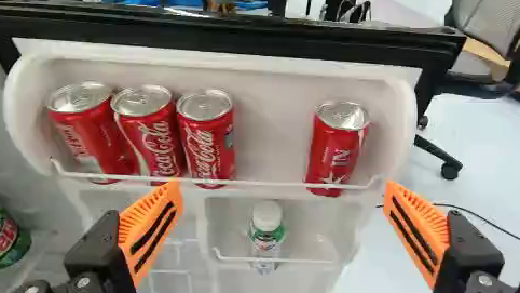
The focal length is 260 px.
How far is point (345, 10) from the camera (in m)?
2.507
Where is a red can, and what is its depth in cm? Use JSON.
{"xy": [340, 125], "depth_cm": 24.6}
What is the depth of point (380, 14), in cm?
334.8
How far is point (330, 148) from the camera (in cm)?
25.5
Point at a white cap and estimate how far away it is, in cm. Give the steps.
Pixel: (268, 210)
Endpoints: (252, 216), (281, 216)
Apparent size = 281 - 252 = 29 px
Real size ≈ 3.8 cm
Distance = focal length · real size / apparent size = 260 · 3.8 / 29 = 34.1 cm
